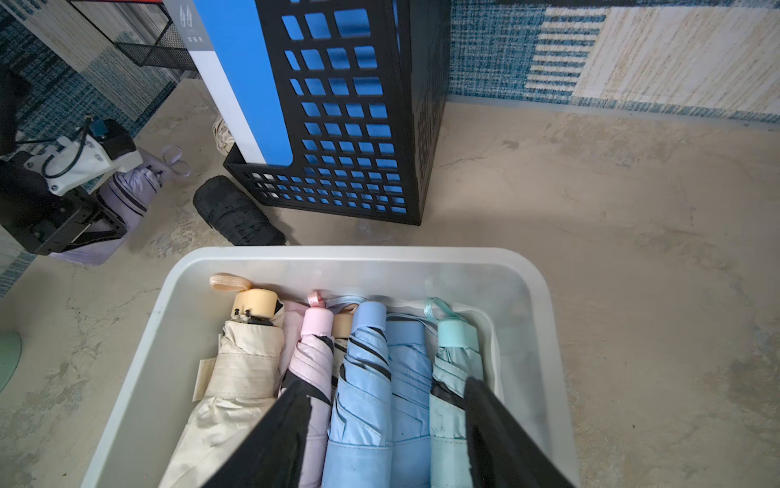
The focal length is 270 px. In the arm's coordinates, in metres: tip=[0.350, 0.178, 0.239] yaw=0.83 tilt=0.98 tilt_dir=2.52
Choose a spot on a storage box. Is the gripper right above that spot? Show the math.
Storage box: at (337, 253)
Where the gripper would land: (419, 404)
Gap right in the picture ≈ -0.052 m
Gap up in the picture ≈ 0.094 m
Picture right, in the arm's axes = (cos(yaw), sin(yaw)) = (cos(0.83), sin(0.83)) = (0.675, 0.738)
Picture up, in the arm's axes = (-sin(yaw), cos(yaw)) = (-0.738, 0.675)
Move = gap right * picture right + gap up * picture up = -0.052 * (0.675, 0.738) + 0.094 * (-0.738, 0.675) = (-0.104, 0.025) m
Goal = tip + move = (0.350, 0.178) + (-0.104, 0.025) = (0.246, 0.203) m
Distance to move = sqrt((-0.104)^2 + 0.025^2) = 0.107 m
Lined up (within 0.02 m)? 0.107 >= 0.02, so no
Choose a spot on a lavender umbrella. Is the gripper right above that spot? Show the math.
Lavender umbrella: at (131, 190)
Where the gripper would land: (419, 404)
Gap right in the picture ≈ -0.360 m
Gap up in the picture ≈ 0.221 m
Picture right, in the arm's axes = (cos(yaw), sin(yaw)) = (cos(0.83), sin(0.83)) = (0.675, 0.738)
Picture up, in the arm's axes = (-sin(yaw), cos(yaw)) = (-0.738, 0.675)
Move = gap right * picture right + gap up * picture up = -0.360 * (0.675, 0.738) + 0.221 * (-0.738, 0.675) = (-0.406, -0.117) m
Goal = tip + move = (0.350, 0.178) + (-0.406, -0.117) = (-0.056, 0.061) m
Distance to move = sqrt((-0.406)^2 + (-0.117)^2) = 0.423 m
Lined up (within 0.02 m)? 0.423 >= 0.02, so no
